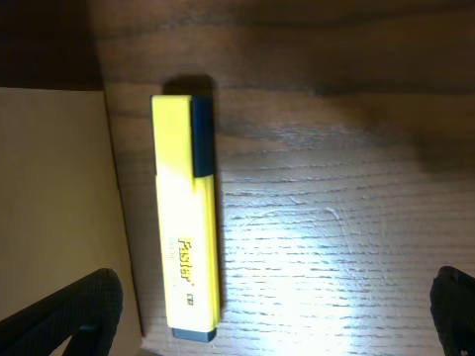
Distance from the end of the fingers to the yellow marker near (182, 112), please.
around 7.6 centimeters
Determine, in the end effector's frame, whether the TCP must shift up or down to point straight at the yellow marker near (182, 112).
up
